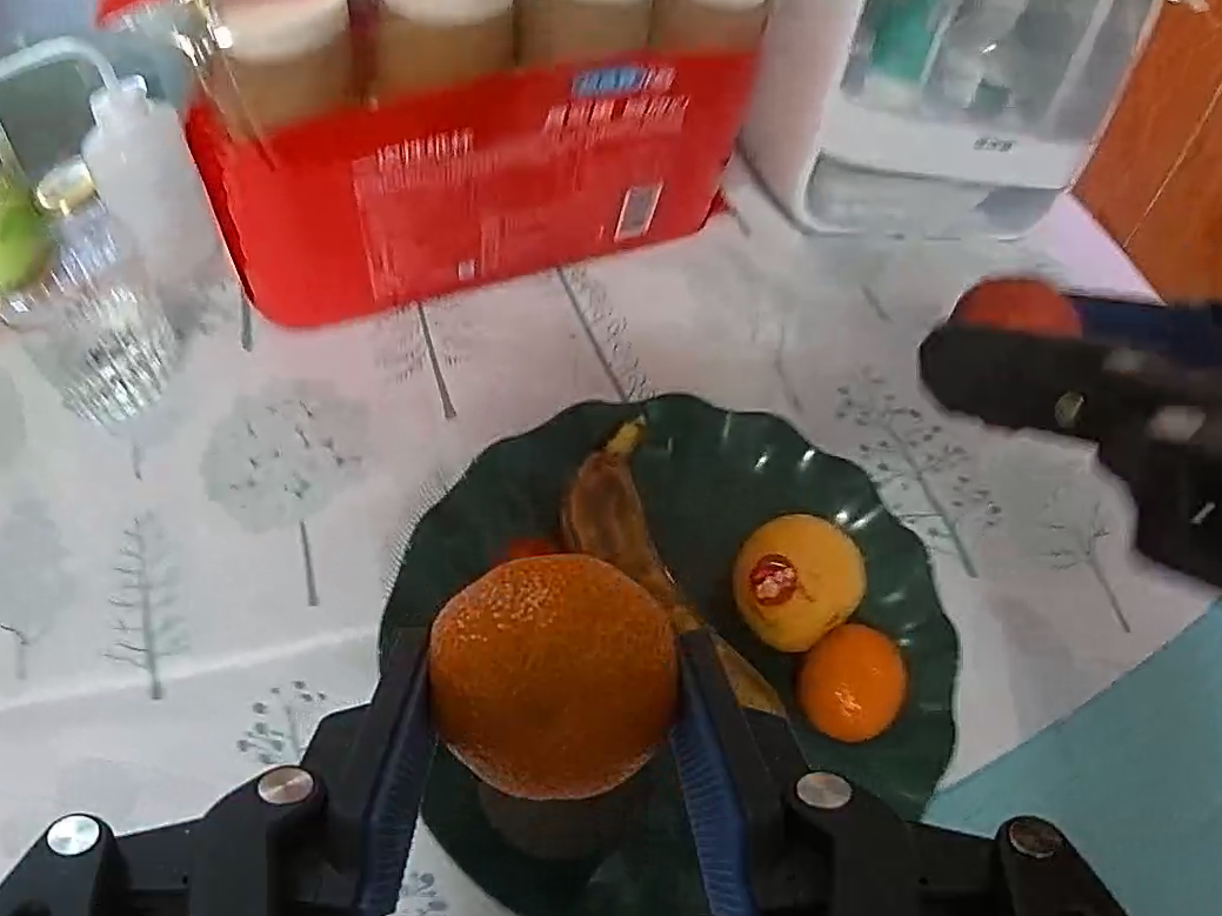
Input: Measured from the camera, is the green plate located at [713, 472] closer or farther than the orange located at [549, 657]?
Output: farther
Input: In this gripper camera view, is the orange located at [549, 657] too wide to fit between fingers that open to 0.08 m? True or false?
Output: false
Input: Should the green plate located at [713, 472] go down or up in the frame in order to reach the orange located at [549, 657]?
Output: down
